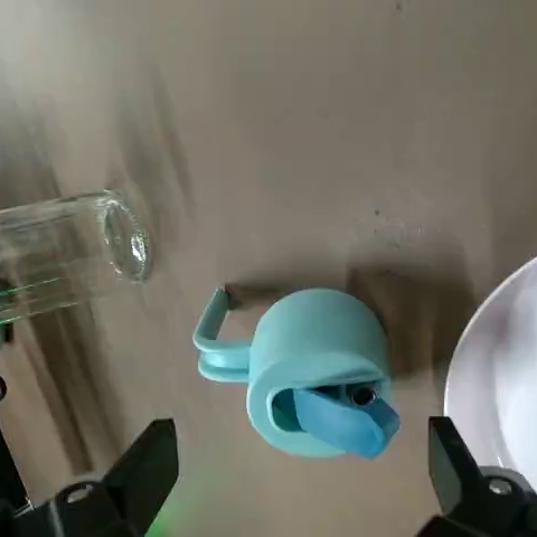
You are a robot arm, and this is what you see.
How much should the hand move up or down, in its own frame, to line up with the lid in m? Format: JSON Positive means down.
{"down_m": -0.016}
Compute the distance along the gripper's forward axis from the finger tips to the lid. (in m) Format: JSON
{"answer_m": 0.011}
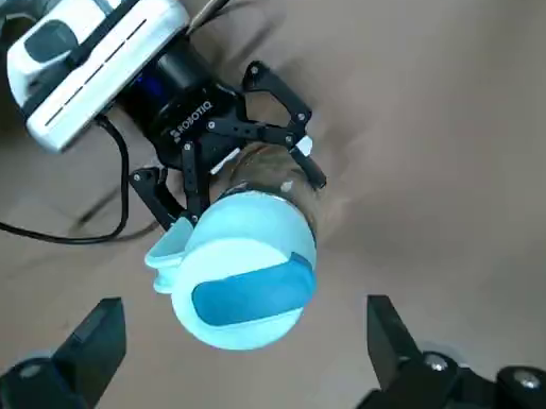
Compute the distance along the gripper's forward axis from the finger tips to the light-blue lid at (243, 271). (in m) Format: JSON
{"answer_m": 0.022}
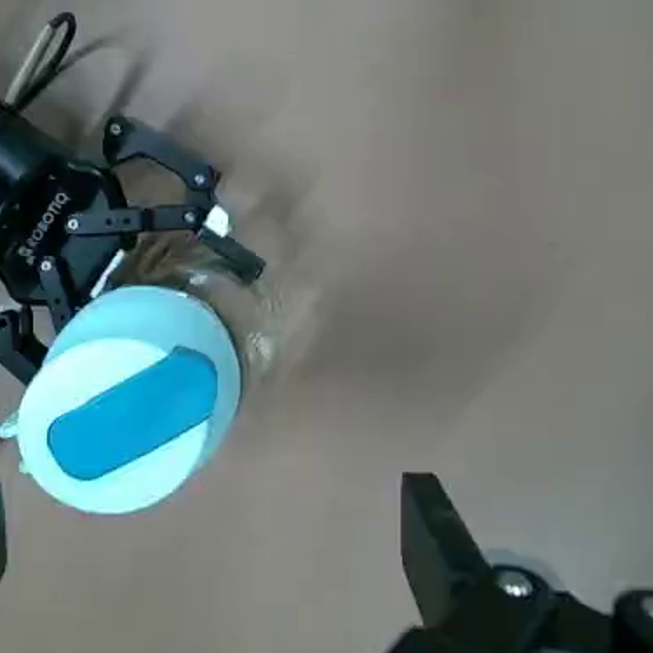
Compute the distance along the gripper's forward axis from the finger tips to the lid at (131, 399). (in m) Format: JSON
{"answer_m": 0.043}
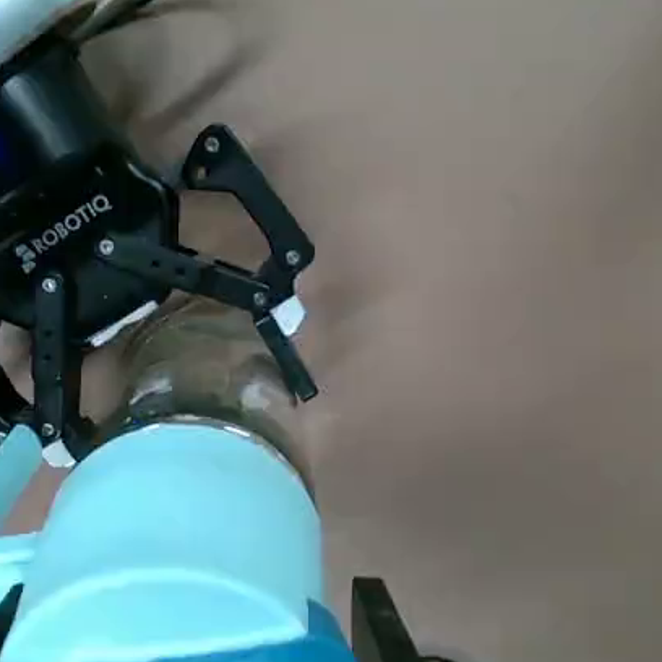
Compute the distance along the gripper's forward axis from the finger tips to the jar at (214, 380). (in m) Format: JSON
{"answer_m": 0.046}
